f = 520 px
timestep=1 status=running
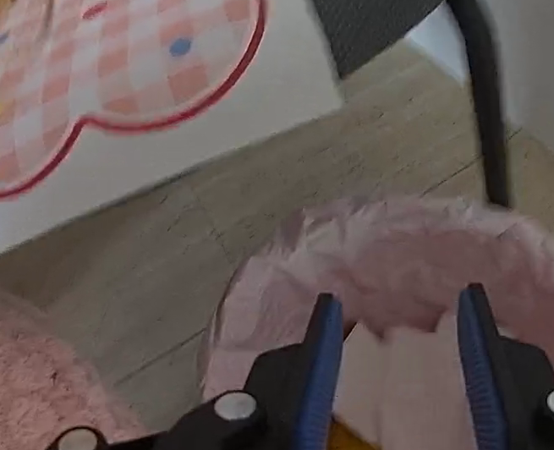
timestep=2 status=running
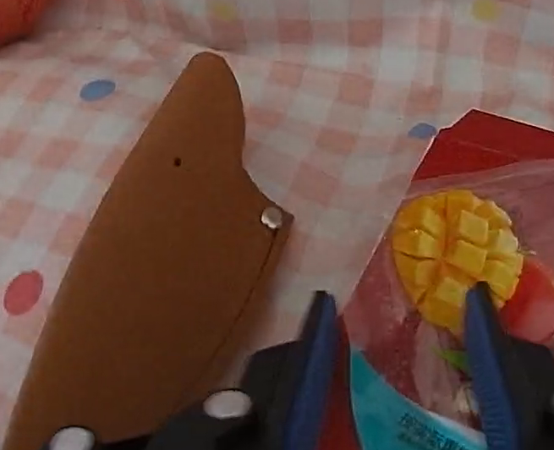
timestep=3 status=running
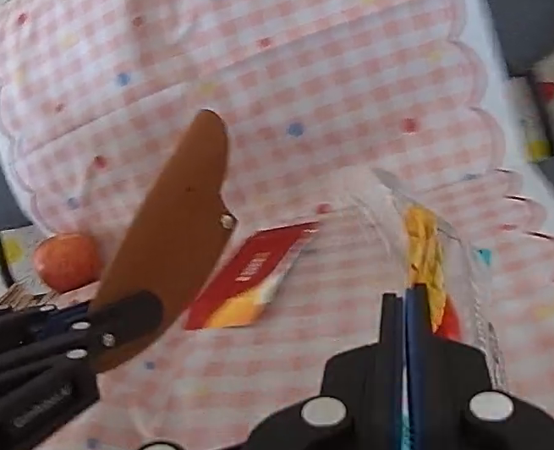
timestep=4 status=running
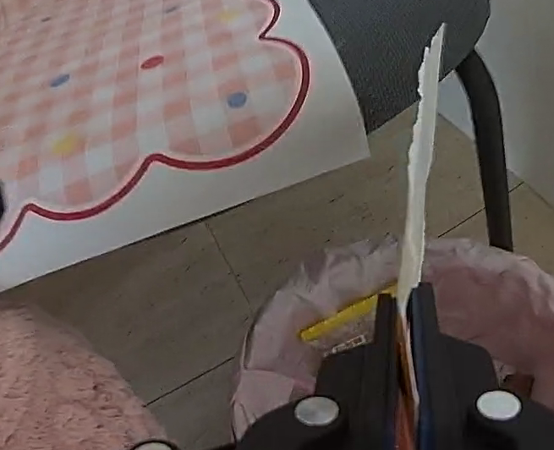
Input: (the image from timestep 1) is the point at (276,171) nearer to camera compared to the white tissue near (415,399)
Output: no
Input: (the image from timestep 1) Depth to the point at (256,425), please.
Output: 8cm
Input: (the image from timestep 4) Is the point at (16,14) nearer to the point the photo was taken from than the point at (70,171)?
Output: no
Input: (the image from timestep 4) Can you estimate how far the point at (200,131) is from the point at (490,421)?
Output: 21cm
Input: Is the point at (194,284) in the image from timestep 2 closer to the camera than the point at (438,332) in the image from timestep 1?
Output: yes
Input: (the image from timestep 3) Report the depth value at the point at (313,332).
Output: 35cm
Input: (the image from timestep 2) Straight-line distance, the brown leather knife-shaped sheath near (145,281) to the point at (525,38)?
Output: 17cm
